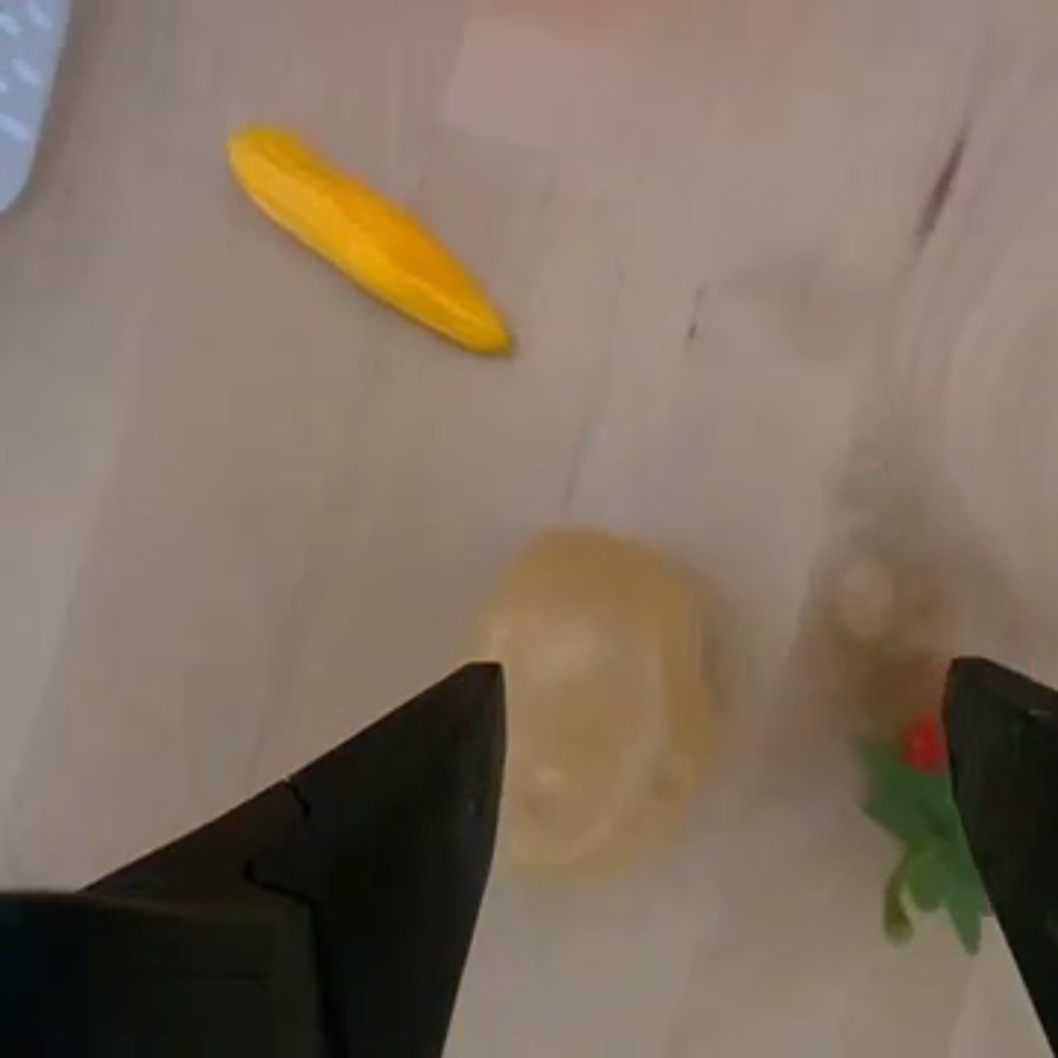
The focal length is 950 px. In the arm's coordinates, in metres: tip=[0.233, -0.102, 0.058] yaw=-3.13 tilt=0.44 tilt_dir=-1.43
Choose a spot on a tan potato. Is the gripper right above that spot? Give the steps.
Tan potato: at (595, 612)
Going straight down, the gripper lands at: (696, 679)
Offset right in the picture ≈ -0.017 m
Offset up in the picture ≈ 0.011 m
Picture right, in the arm's axes = (cos(yaw), sin(yaw)) = (cos(-3.13), sin(-3.13)) = (-1.000, -0.012)
Picture up, in the arm's axes = (-sin(yaw), cos(yaw)) = (0.012, -1.000)
Move = offset right × picture right + offset up × picture up = -0.017 × (-1.000, -0.012) + 0.011 × (0.012, -1.000) = (0.017, -0.011) m
Goal = tip + move = (0.233, -0.102) + (0.017, -0.011) = (0.250, -0.113) m
Distance to move = √(0.017² + (-0.011)²) = 0.02025 m
Lined up (within 0.02 m)? 0.02025 ≥ 0.02, so no
